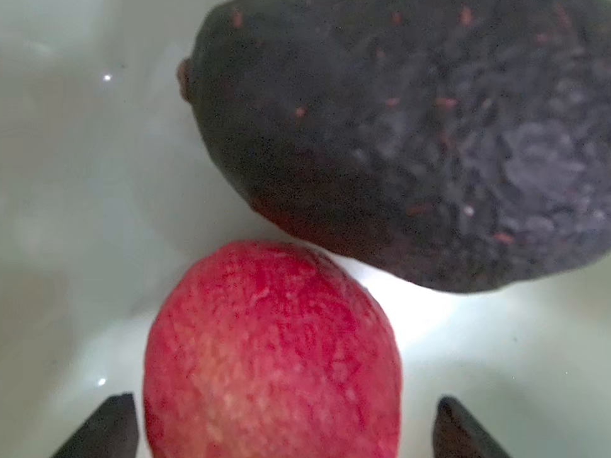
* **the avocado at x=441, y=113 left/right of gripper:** Right.
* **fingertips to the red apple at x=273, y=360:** 0.027 m.
